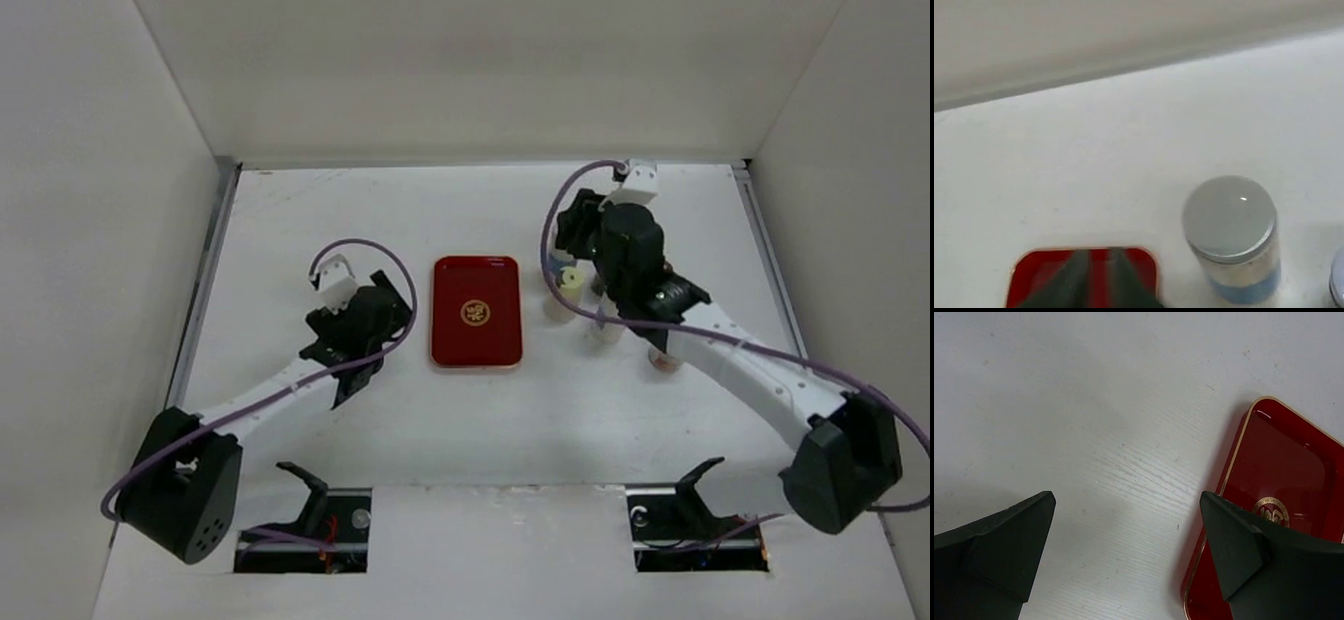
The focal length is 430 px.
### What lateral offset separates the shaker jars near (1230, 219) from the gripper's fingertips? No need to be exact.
Right 8 centimetres.

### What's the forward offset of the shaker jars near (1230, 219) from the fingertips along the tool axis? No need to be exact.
8 centimetres.

